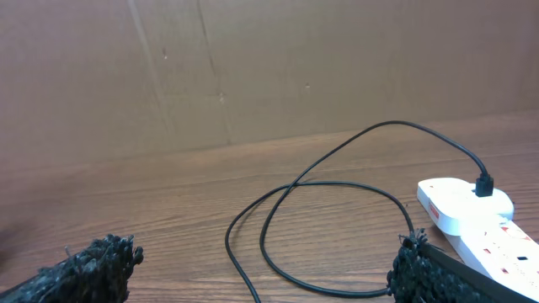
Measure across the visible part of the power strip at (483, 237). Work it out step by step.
Actual span ~ 6.2 cm
Edges: (460, 256), (512, 216)
Span in pixels = sqrt((512 - 460)**2 + (256 - 216)**2) = 66 px
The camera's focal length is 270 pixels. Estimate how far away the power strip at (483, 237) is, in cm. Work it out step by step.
Distance = focal length * actual span / span in pixels = 270 * 6.2 / 66 = 25.4 cm
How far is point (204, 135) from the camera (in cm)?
65.7
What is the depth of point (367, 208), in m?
0.374
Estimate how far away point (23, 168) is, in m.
0.748
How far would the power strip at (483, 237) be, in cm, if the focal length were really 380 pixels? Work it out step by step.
Distance = focal length * actual span / span in pixels = 380 * 6.2 / 66 = 35.7 cm
